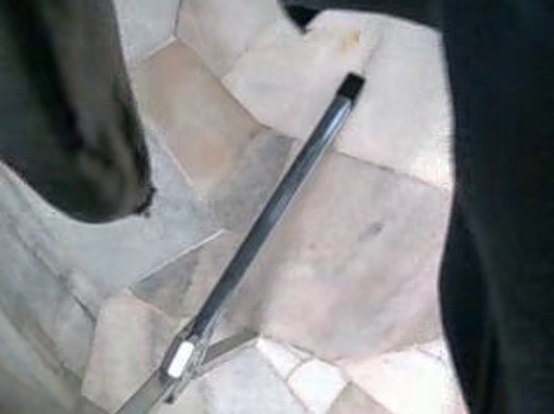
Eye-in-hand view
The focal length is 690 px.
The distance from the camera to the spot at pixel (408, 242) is 80.7 cm.
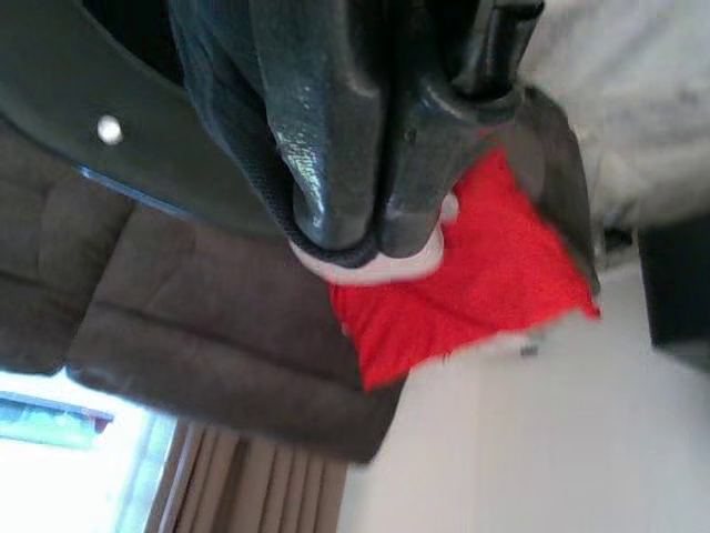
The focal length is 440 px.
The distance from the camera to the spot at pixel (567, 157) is 90.6 cm.
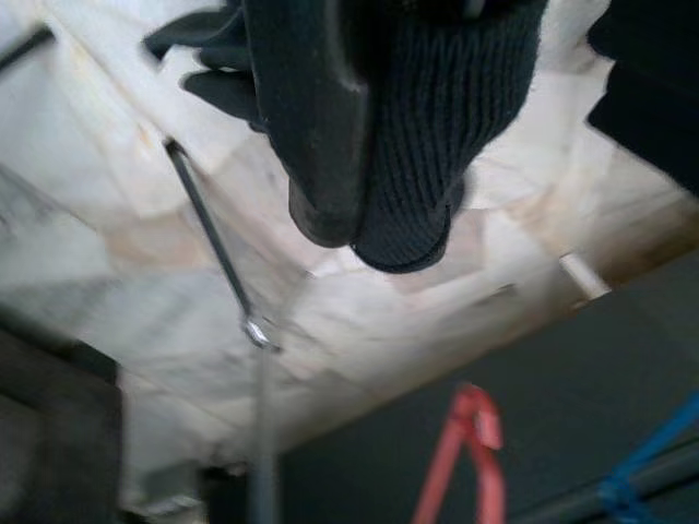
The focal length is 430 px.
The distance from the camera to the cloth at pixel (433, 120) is 7.4 cm.
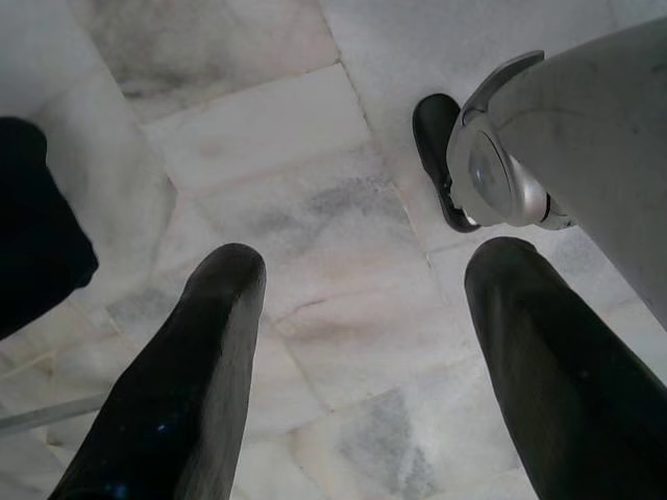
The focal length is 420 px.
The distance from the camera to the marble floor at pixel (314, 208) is 61.8 cm.
